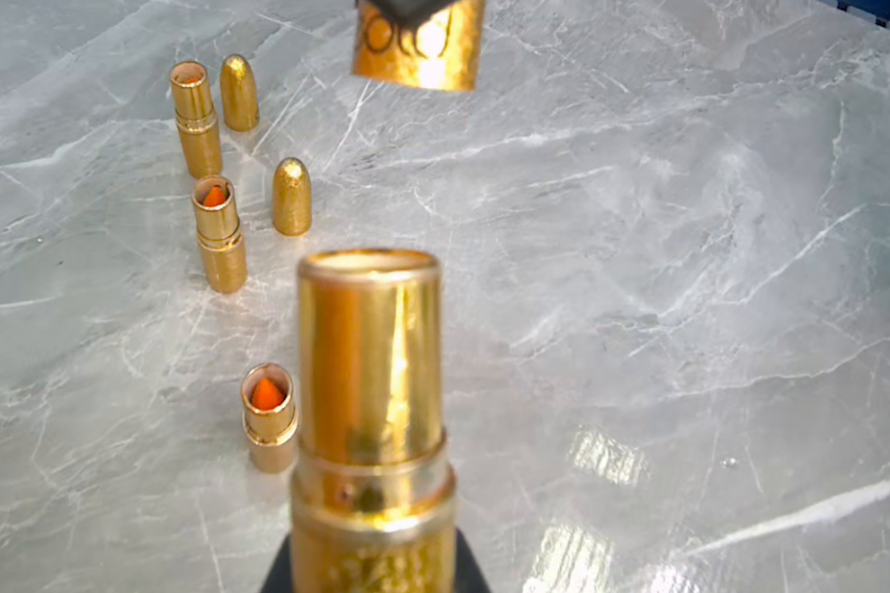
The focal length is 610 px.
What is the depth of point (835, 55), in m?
0.421
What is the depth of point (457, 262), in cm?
29.6
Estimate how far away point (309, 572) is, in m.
0.064
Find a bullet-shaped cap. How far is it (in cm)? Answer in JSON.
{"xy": [289, 202], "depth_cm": 28.2}
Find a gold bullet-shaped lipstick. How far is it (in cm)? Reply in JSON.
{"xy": [373, 476], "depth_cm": 6.3}
